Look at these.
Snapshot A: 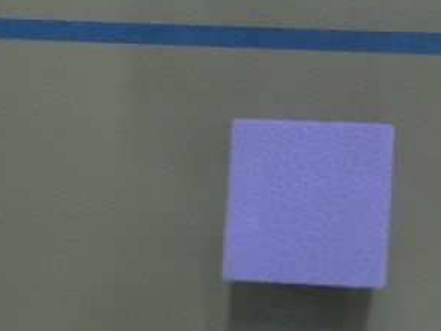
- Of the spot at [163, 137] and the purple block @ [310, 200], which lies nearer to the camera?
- The purple block @ [310, 200].
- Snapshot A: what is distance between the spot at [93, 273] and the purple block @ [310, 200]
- 125 mm.
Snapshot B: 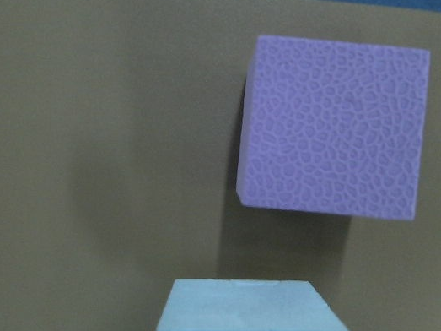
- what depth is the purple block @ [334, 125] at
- 136 mm.
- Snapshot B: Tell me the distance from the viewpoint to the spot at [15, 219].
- 198 mm.
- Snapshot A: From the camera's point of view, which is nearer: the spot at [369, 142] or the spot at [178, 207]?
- The spot at [369, 142].
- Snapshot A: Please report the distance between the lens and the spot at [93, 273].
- 332 mm.
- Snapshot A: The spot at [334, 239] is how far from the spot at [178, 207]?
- 95 mm.
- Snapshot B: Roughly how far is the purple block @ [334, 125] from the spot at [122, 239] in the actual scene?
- 122 mm.
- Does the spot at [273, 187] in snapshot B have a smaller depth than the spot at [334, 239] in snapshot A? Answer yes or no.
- Yes.
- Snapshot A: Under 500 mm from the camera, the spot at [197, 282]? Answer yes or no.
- Yes.
